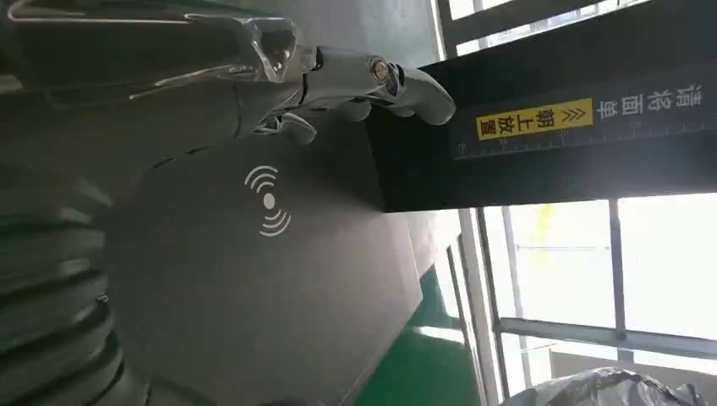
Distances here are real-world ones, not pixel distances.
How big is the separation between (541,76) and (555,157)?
0.236 feet

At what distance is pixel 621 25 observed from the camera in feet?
0.889

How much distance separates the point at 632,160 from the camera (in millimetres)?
293

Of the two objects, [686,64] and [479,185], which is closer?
[686,64]

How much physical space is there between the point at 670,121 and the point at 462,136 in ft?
0.527

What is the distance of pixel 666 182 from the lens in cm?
28.7

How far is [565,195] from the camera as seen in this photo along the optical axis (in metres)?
0.328

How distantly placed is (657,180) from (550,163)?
8.0 cm

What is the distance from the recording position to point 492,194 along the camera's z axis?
1.192 feet

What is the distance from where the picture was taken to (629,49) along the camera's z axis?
27.3 cm

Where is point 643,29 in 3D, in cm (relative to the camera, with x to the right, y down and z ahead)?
(20.7, -13.1, 26.6)

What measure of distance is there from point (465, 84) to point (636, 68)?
0.132 m

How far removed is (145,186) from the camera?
0.638 ft

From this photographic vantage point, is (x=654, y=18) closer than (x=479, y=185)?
Yes

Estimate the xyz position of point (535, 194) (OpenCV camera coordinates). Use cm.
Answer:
(16.1, -1.0, 34.1)

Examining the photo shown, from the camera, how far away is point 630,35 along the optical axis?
0.887 ft

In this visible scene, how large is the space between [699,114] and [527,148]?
12.0 centimetres

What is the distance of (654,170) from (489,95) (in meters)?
0.146

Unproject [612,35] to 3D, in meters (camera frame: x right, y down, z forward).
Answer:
(0.191, -0.131, 0.276)

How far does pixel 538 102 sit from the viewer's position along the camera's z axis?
0.315 meters
